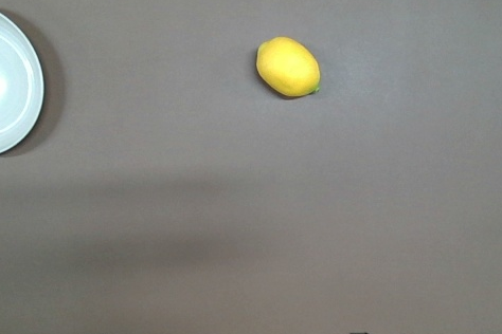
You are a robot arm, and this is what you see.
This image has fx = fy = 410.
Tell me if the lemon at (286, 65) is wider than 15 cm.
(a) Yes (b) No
b

